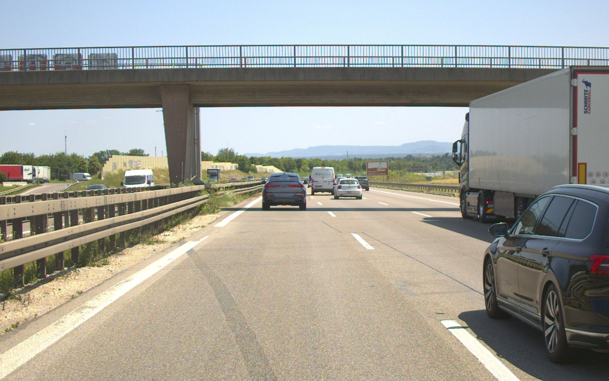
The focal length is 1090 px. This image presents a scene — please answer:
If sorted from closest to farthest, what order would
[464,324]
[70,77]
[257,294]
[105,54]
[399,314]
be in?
[464,324] → [399,314] → [257,294] → [70,77] → [105,54]

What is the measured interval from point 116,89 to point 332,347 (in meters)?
40.9

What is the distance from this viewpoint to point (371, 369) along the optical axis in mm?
8951

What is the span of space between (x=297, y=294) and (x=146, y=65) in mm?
45750

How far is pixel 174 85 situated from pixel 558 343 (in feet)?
136

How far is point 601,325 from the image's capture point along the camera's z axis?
7629 mm

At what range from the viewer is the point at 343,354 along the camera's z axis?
31.5 ft

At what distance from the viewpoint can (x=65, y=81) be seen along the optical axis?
4843 cm

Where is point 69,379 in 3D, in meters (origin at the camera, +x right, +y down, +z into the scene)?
(-1.81, 1.45, 8.44)

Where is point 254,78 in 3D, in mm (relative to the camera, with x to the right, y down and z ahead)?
(-2223, -4910, 48500)

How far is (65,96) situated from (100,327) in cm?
3969

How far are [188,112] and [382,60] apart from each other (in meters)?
9.02

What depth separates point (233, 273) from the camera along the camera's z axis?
1776 centimetres

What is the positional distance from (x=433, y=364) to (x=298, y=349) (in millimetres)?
1373

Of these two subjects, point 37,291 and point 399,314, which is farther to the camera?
point 37,291

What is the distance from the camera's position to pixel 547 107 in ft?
89.8

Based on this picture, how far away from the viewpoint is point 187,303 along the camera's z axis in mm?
13585

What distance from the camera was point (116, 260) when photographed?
2085 centimetres

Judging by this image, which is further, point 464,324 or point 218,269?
point 218,269

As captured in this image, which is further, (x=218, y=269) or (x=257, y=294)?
(x=218, y=269)

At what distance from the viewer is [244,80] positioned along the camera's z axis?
48.5 metres

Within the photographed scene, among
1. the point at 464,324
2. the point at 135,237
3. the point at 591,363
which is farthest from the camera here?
the point at 135,237

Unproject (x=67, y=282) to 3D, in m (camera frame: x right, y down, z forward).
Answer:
(-3.47, 1.33, 16.02)
